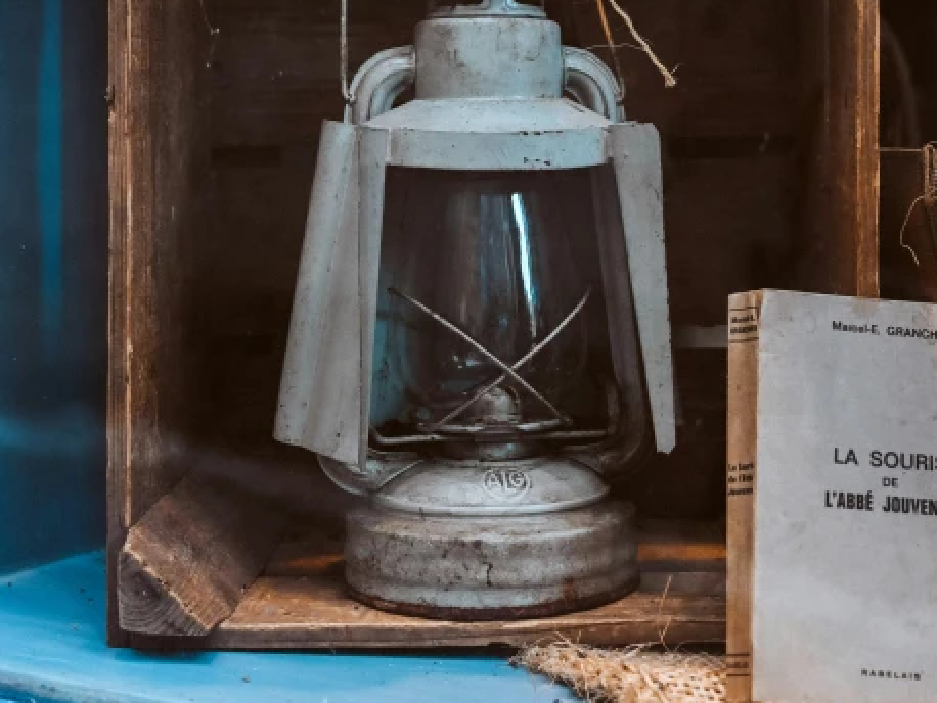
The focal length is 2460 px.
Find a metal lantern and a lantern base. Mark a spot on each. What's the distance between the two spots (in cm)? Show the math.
Metal lantern: at (485, 309), depth ≈ 110.2 cm
Lantern base: at (494, 554), depth ≈ 103.8 cm
Gap in the image plane ≈ 9.9 cm
Depth gap = 110.2 - 103.8 = 6.4 cm
Distance = √(gap in the image plane² + depth gap²) = √(9.9² + 6.4²) = 11.8 cm
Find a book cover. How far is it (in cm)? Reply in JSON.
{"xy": [862, 507], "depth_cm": 96.0}
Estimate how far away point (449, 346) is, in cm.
111.3
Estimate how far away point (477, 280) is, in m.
1.101
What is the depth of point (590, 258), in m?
1.115
